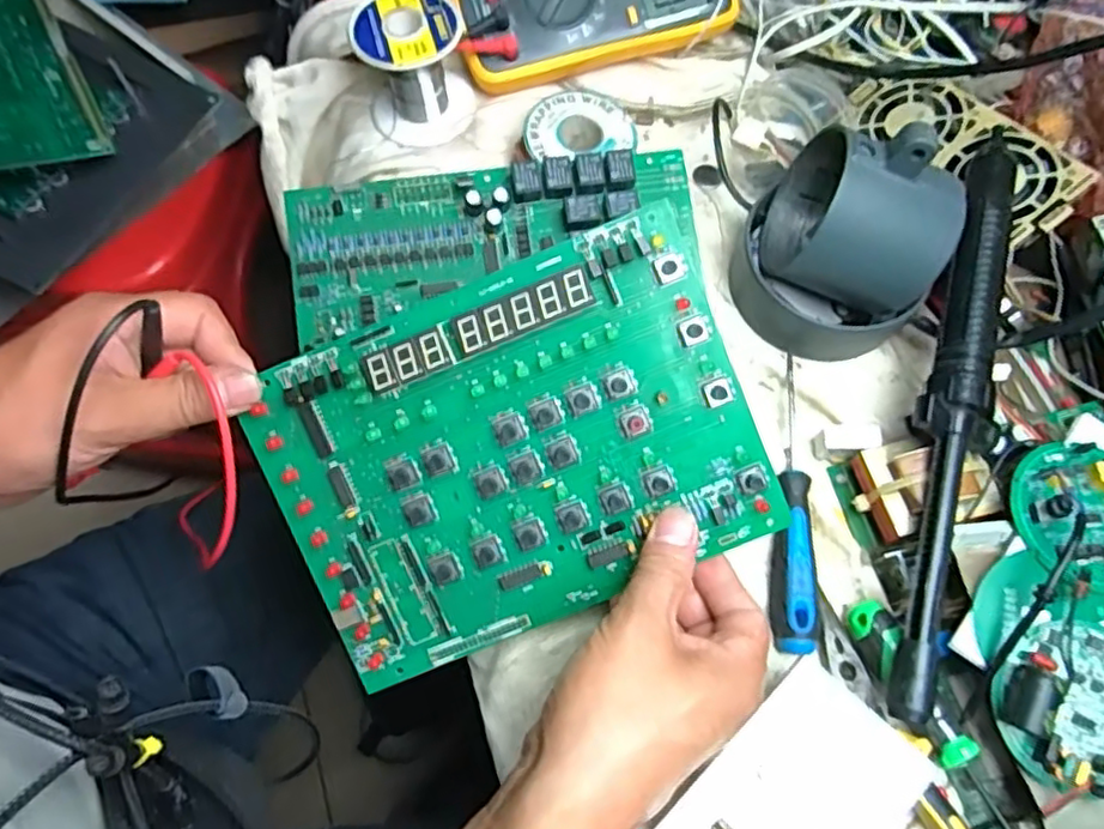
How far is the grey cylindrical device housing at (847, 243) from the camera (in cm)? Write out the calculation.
Edges: (735, 243), (959, 243)
True span parallel to the image plane ≈ 12.0 cm
Span in the image = 959 − 735 = 224 px
Focal length ≈ 730 px
Distance = focal length × true span / span in the image = 730 × 12.0 / 224 = 39.1 cm
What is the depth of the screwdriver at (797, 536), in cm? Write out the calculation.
Edges: (793, 357), (791, 654)
True span parallel to the image plane ≈ 15.6 cm
Span in the image = √((793 − 791)² + (654 − 357)²) = 297 px
Distance = focal length × true span / span in the image = 730 × 15.6 / 297 = 38.3 cm
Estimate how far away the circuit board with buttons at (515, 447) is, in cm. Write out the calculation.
Edges: (297, 541), (730, 360)
True span parallel to the image plane ≈ 21.5 cm
Span in the image = √((730 − 297)² + (541 − 360)²) = 469 px
Distance = focal length × true span / span in the image = 730 × 21.5 / 469 = 33.5 cm
